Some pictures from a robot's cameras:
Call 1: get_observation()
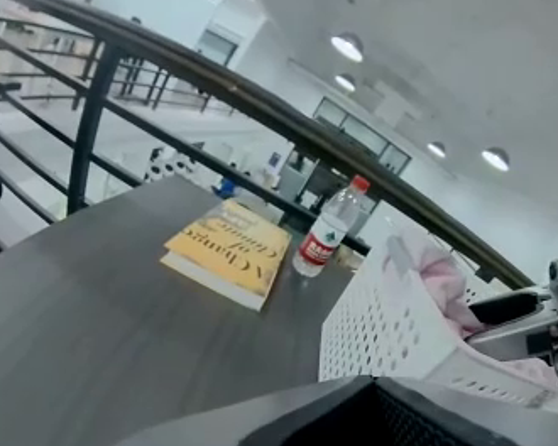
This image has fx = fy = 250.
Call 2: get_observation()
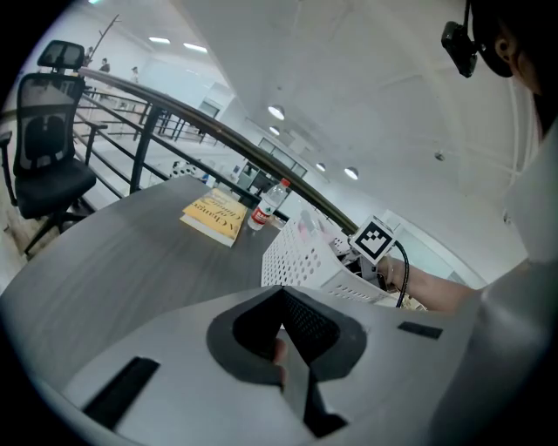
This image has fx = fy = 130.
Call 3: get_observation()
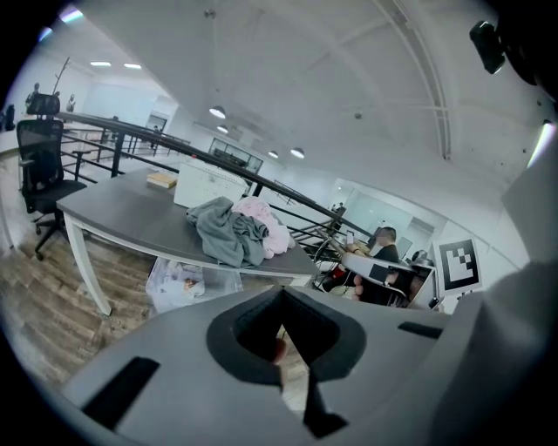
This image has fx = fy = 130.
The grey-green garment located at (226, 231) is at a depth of 17 inches.
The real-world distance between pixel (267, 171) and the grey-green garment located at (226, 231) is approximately 279 inches.
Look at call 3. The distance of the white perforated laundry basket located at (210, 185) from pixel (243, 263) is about 16 inches.
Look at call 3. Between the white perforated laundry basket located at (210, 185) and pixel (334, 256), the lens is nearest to the white perforated laundry basket located at (210, 185).
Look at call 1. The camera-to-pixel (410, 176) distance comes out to 233 inches.
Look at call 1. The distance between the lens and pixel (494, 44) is 91 inches.
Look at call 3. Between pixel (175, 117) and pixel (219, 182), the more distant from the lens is pixel (175, 117).
